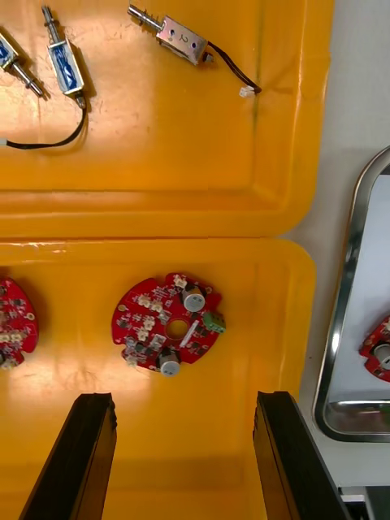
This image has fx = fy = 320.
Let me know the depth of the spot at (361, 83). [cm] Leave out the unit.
22

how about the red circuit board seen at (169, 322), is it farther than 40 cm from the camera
No.

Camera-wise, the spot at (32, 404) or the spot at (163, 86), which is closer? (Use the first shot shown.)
spot at (163, 86)

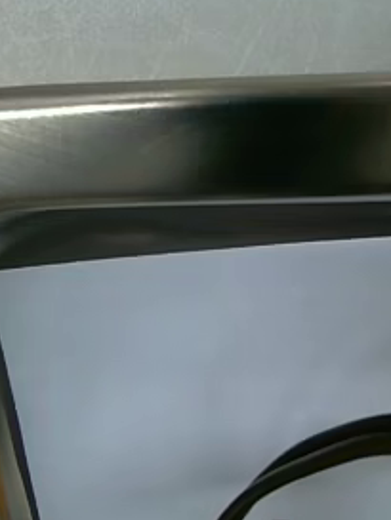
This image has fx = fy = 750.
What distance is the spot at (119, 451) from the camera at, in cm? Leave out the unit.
12

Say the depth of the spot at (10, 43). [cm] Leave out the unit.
10

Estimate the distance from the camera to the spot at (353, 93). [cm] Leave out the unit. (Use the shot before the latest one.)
23

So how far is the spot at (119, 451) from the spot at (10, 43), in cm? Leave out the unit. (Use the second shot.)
6

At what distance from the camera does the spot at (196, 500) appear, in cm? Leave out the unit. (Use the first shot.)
32

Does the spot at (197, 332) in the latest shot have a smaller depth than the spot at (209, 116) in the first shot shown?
Yes.

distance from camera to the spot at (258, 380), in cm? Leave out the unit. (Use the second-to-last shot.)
27

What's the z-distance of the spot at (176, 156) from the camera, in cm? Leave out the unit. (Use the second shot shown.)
7

